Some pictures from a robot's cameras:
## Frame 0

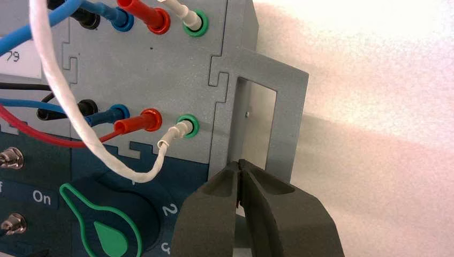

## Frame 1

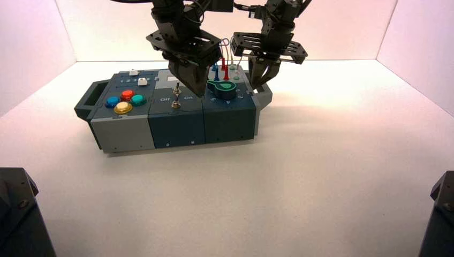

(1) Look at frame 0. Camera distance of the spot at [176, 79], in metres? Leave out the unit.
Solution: 0.130
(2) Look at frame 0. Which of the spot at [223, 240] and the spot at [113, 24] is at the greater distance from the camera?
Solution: spot at [113, 24]
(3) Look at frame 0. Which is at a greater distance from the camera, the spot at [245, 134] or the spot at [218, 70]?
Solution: spot at [245, 134]
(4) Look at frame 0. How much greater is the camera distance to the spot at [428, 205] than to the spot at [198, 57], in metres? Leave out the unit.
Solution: 0.066
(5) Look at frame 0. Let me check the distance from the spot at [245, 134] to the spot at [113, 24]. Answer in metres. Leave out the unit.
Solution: 0.137
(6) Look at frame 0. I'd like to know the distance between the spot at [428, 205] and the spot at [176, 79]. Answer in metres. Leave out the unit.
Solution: 0.229
